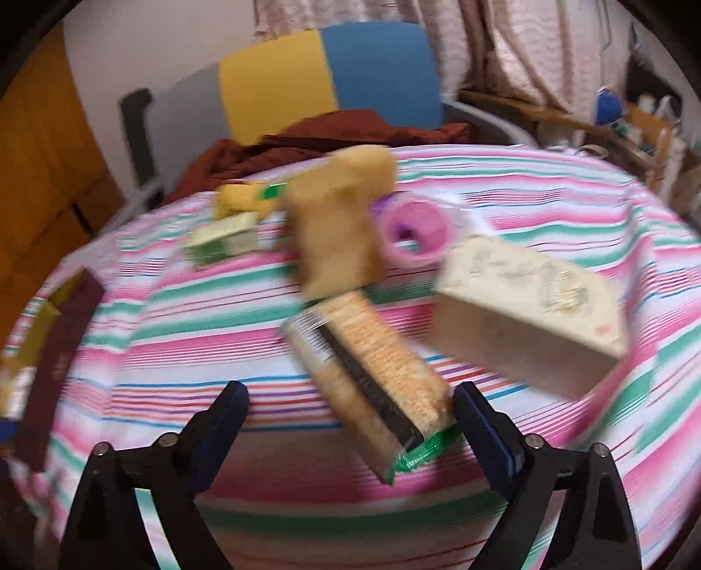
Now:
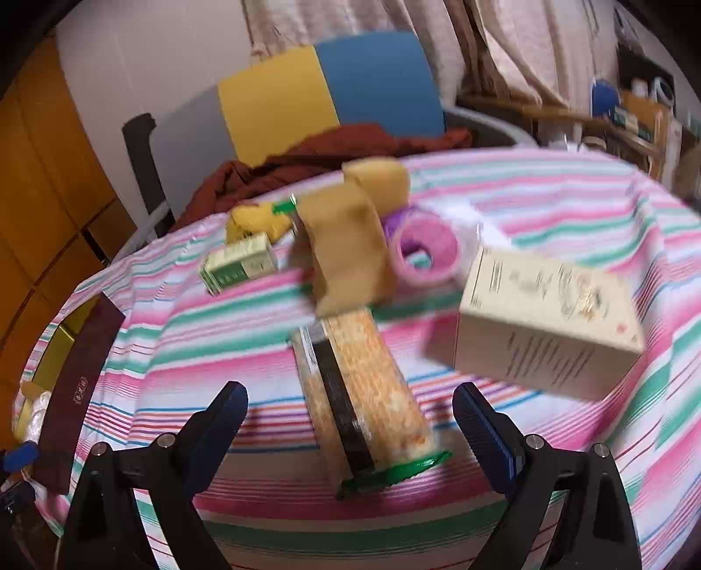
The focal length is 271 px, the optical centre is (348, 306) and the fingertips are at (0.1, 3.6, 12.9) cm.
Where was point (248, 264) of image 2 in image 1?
[235, 241]
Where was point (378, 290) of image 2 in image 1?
[365, 272]
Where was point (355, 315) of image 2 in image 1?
[351, 296]
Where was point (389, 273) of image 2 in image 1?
[376, 256]
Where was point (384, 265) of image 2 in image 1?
[371, 248]
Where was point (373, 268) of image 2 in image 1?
[361, 251]
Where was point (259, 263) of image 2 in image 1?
[246, 240]
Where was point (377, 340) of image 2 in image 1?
[376, 323]
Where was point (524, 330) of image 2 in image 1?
[505, 319]
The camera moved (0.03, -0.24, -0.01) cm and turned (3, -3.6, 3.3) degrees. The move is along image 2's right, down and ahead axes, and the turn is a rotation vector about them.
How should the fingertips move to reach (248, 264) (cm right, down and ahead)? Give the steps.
Match in image 1: (235, 241)
Lens distortion: small
Corrected for the turn = (235, 241) rotated by (-3, 3.6, -3.3) degrees = (253, 263)
Parallax in x = 253 - 248 = 5 px, too small to triangulate
Depth by eye ≈ 22.2 cm
Right of the camera ≈ -8.7 cm
Down from the camera ≈ -3.7 cm
From the fingertips = (right, down, depth) - fingertips = (-8.7, -3.7, 22.2) - (0.1, 3.6, 12.9) = (-8.8, -7.3, 9.3) cm
Between the fingers? no
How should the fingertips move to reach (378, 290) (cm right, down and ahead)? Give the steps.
Match in image 1: (365, 272)
Lens distortion: small
Corrected for the turn = (365, 272) rotated by (-3, 3.6, -3.3) degrees = (380, 285)
Parallax in y = 285 - 290 = -5 px, too small to triangulate
Depth by eye ≈ 15.4 cm
Right of the camera = (x - centre x) * depth / focal length = (378 - 348) * 15.4 / 271 = 1.7 cm
Down from the camera = (y - centre y) * depth / focal length = (290 - 306) * 15.4 / 271 = -0.9 cm
From the fingertips = (right, down, depth) - fingertips = (1.7, -0.9, 15.4) - (0.1, 3.6, 12.9) = (1.6, -4.5, 2.5) cm
Between the fingers? no
